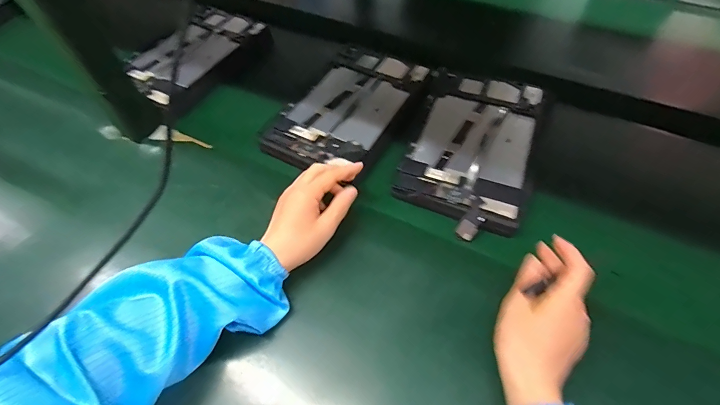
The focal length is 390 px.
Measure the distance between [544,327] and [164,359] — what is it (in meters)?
0.321

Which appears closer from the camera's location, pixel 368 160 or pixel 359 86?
pixel 368 160

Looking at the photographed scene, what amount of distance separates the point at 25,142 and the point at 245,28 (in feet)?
1.425

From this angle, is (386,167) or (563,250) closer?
(563,250)

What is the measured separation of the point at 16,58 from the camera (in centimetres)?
83.4

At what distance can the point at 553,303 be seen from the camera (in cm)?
33.6

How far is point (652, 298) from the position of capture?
52.6 centimetres

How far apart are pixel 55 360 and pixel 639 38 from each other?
1.100 meters

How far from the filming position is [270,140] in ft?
1.649

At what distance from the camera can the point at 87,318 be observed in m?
0.322

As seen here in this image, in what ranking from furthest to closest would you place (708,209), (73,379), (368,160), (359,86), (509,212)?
(708,209) → (359,86) → (368,160) → (509,212) → (73,379)

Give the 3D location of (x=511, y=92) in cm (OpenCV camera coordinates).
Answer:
(21.5, -15.7, 55.2)

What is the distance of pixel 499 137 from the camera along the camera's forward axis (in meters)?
0.505

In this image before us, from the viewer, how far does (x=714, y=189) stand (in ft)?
2.042

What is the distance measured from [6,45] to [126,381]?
2.856ft

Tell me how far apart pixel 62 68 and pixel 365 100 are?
0.807 m

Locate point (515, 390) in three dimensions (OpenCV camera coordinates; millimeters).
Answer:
(128, 155, 318)

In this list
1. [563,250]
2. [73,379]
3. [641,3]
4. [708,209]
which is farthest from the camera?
[641,3]

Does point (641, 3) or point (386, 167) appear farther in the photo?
point (641, 3)

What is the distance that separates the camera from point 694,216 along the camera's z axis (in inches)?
25.21

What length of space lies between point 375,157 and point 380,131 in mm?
36

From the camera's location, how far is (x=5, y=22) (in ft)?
2.541

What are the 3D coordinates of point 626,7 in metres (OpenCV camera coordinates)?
(0.541, -0.395, 0.785)
